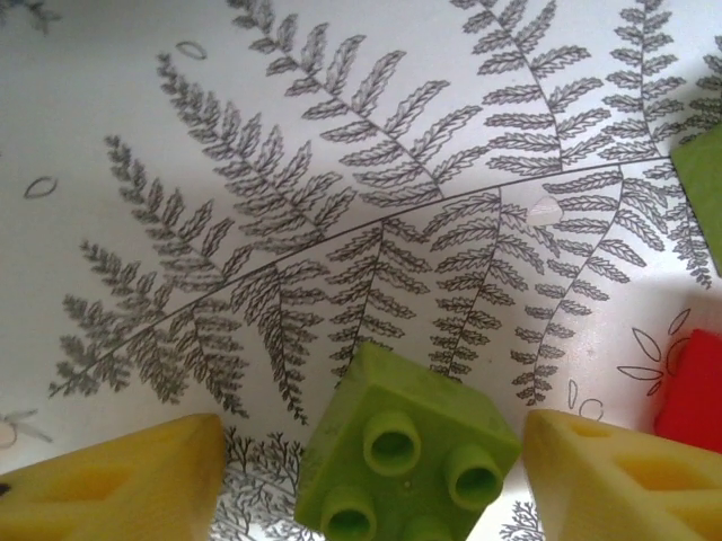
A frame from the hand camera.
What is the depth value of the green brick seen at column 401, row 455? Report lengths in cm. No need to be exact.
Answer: 7 cm
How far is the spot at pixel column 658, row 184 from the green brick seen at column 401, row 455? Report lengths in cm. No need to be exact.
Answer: 7 cm
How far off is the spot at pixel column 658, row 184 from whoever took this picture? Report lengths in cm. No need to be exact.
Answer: 9 cm
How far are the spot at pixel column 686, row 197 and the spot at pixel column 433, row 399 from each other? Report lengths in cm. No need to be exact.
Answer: 7 cm
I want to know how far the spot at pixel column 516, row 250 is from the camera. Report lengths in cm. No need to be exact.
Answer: 9 cm
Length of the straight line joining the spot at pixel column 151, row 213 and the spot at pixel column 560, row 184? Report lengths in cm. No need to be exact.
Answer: 8 cm
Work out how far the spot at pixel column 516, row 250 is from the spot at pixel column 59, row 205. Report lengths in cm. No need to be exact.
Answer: 9 cm
